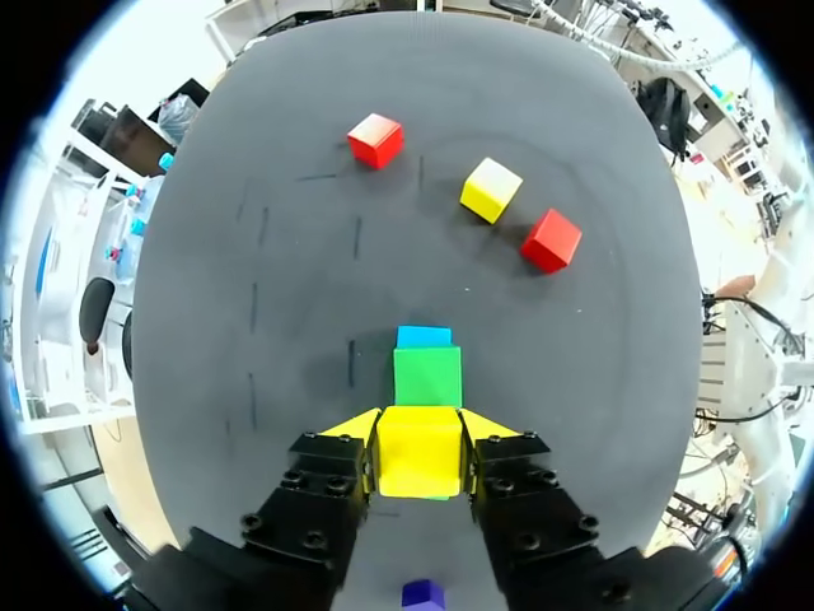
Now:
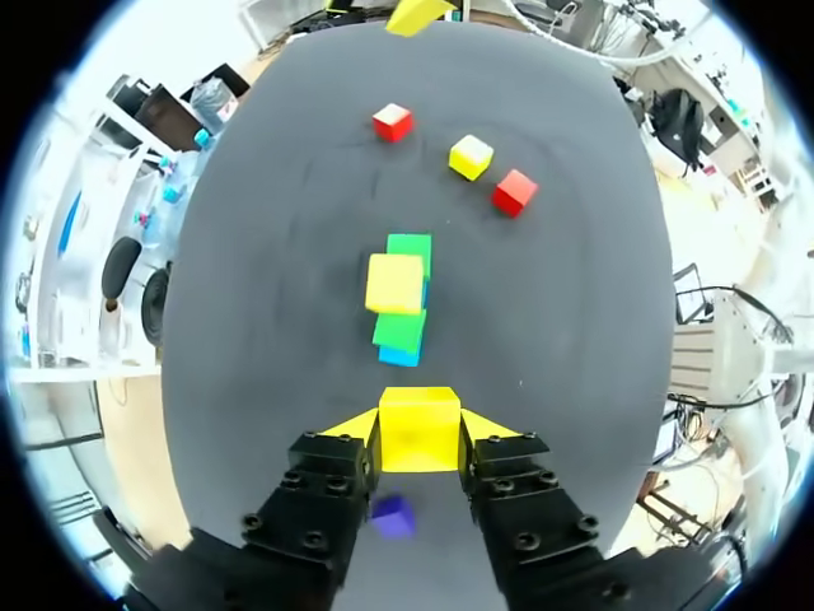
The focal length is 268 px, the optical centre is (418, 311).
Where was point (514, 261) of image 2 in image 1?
[549, 332]
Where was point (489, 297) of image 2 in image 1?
[521, 383]
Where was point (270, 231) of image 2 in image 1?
[229, 303]
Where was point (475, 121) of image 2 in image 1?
[483, 135]
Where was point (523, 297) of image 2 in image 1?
[560, 375]
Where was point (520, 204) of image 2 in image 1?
[564, 260]
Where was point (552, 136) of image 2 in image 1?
[576, 153]
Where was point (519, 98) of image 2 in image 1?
[531, 103]
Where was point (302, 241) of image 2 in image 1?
[270, 320]
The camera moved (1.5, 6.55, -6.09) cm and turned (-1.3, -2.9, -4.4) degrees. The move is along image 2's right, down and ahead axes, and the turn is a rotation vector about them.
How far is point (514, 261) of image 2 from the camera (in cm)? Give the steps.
Match in image 1: (549, 332)
Lens distortion: too large to triangulate
Depth ≈ 23.8 cm
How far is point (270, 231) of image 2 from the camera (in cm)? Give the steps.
Match in image 1: (229, 303)
Lens distortion: too large to triangulate
Depth ≈ 25.2 cm
